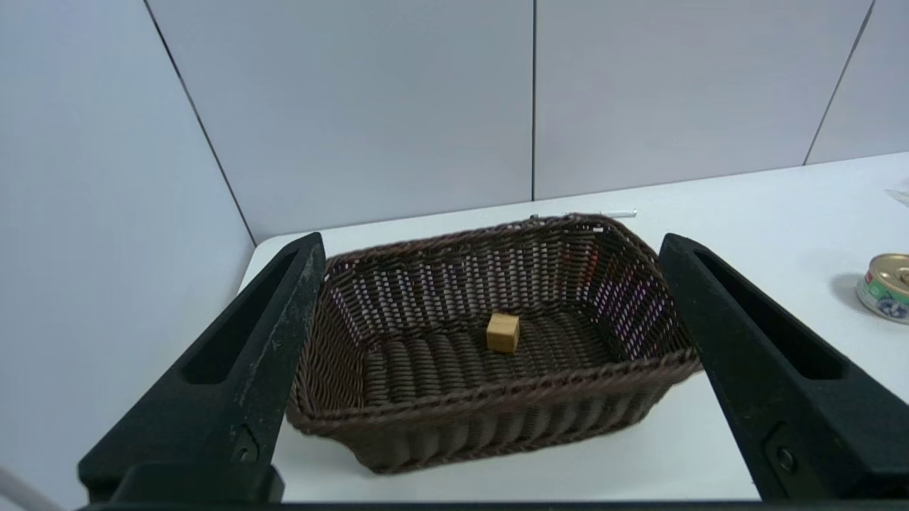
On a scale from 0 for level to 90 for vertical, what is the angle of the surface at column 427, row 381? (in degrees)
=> 3
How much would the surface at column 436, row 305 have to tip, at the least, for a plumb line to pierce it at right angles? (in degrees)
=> 71
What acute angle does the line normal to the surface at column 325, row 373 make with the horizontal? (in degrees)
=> 11
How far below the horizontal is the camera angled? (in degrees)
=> 39
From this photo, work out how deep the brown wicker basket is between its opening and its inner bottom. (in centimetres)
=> 9.9
